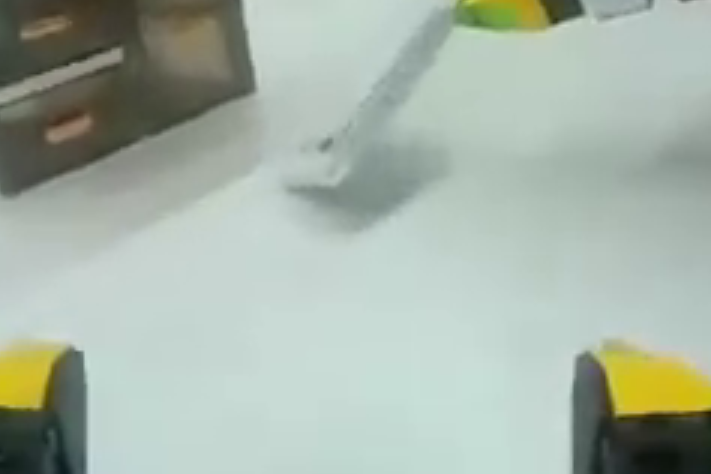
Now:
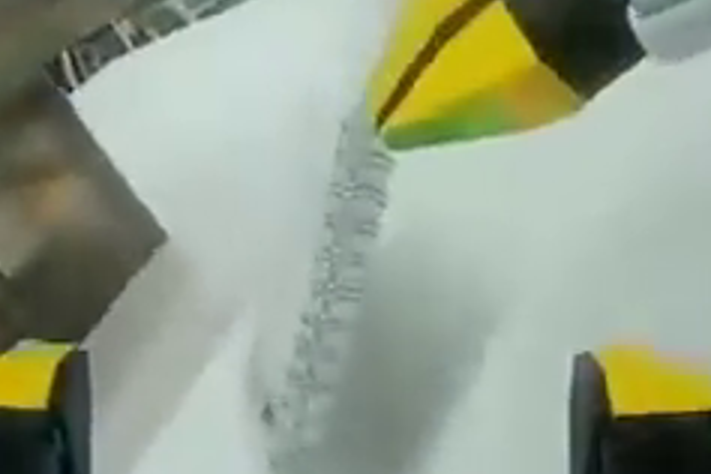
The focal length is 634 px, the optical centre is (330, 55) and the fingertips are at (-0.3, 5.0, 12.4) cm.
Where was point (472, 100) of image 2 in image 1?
[498, 1]
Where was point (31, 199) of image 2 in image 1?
[185, 18]
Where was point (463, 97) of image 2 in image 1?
out of view
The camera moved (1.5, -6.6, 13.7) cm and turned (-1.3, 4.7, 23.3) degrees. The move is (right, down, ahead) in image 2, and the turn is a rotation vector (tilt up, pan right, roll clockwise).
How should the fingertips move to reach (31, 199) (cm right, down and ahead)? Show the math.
In image 1: (185, 18)
Lens distortion: too large to triangulate
Depth by eye ≈ 31.3 cm
Right of the camera ≈ -16.3 cm
Down from the camera ≈ 7.9 cm
Offset = (right, down, depth) − fingertips = (-16.3, 7.9, 31.3) − (-0.3, 5.0, 12.4) = (-16.0, 2.9, 18.9) cm
Would closing now pinch that exact spot? no
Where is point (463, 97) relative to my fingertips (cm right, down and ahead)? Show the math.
In image 1: out of view, so can't triangulate
Depth by eye ≈ 13.4 cm
Right of the camera = (x − centre x) × depth / focal length = (463 − 330) × 13.4 / 634 = 2.8 cm
Down from the camera = (y − centre y) × depth / focal length = (97 − 55) × 13.4 / 634 = 0.9 cm
Offset = (right, down, depth) − fingertips = (2.8, 0.9, 13.4) − (-0.3, 5.0, 12.4) = (3.1, -4.1, 1.0) cm
Would closing now pinch that exact spot? no
